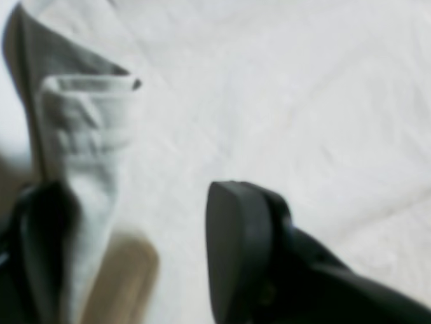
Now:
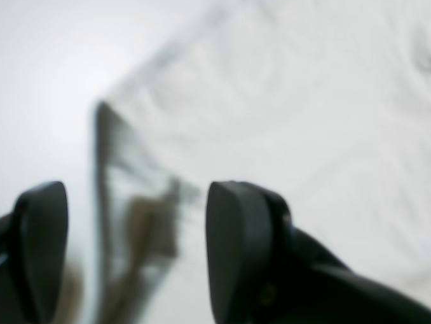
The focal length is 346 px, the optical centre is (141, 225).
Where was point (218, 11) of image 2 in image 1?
out of view
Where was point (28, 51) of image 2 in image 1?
out of view
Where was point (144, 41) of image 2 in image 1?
out of view
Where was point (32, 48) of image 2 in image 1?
out of view
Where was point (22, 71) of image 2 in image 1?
out of view
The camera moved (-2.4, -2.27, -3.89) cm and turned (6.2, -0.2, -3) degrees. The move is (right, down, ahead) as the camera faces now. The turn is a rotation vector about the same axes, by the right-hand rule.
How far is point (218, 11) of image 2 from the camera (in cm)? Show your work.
In image 1: out of view, so can't triangulate
Estimated depth ≈ 18.8 cm
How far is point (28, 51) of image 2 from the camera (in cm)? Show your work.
In image 1: out of view, so can't triangulate
Estimated depth ≈ 13.5 cm
